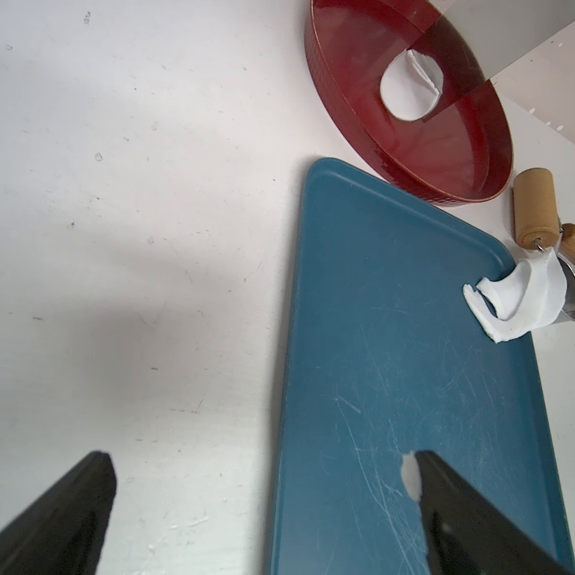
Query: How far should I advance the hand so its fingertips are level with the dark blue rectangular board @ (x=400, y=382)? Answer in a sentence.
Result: The approach-axis offset between the TCP and the dark blue rectangular board is 12.2 cm.
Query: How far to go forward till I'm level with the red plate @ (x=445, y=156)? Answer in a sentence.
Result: The forward distance from the fingertips along the tool axis to the red plate is 33.7 cm.
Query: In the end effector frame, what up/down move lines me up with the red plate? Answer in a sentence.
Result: For the arm to point straight at the red plate, its up/down shift in the gripper's own frame is 3.9 cm up.
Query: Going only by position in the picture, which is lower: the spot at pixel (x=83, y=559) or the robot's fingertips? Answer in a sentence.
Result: The spot at pixel (x=83, y=559) is lower in the picture.
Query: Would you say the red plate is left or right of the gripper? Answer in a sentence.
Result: Relative to the gripper, the red plate is on the right.
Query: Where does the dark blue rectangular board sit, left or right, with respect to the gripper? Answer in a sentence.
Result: To bring the tool in line with the dark blue rectangular board, nudge it right.
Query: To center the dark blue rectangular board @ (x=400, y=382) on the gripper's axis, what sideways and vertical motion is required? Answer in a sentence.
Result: The alignment correction needed for the dark blue rectangular board @ (x=400, y=382) in the tool frame is 10.2 cm right and 8.5 cm down.
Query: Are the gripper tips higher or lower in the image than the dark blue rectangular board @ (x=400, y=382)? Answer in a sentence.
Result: The gripper tips are lower in the image.
